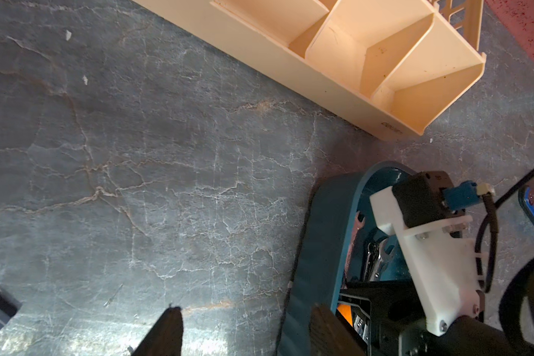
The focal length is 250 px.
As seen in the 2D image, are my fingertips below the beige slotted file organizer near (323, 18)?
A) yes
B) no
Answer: A
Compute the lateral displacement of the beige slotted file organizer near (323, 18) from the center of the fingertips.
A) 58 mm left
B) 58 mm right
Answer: B
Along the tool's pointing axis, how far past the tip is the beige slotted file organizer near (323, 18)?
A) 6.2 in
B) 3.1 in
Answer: A
